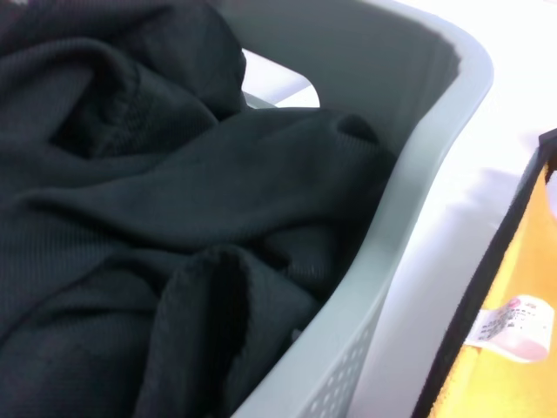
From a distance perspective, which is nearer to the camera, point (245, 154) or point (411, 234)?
point (411, 234)

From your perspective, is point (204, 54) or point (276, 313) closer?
point (276, 313)

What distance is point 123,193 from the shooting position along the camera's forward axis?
0.171 metres

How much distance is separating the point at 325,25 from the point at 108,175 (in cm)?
9.7

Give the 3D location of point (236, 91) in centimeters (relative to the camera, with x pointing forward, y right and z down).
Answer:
(22.7, -1.6, -5.1)

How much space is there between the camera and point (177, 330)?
0.378 feet

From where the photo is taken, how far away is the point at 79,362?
0.450 ft

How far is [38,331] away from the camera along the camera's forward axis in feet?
0.458

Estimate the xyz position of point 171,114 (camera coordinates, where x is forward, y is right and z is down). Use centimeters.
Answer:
(19.8, -3.8, -3.6)

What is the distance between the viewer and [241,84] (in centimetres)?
23.3

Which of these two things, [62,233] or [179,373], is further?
[62,233]

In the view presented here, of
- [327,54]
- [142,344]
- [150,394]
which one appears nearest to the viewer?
[150,394]

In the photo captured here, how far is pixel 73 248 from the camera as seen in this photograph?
15.8cm

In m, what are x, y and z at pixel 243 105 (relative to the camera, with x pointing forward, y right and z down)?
(0.231, -0.013, -0.046)

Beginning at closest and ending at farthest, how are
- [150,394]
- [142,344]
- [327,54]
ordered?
1. [150,394]
2. [142,344]
3. [327,54]

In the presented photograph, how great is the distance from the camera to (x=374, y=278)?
0.127 m

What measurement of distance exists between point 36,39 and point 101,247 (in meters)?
0.074

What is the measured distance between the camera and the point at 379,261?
12.8 centimetres

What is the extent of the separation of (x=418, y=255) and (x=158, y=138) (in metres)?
0.222

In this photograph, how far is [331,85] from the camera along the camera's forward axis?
0.695ft

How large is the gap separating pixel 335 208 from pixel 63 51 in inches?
4.13

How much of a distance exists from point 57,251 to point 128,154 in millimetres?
51
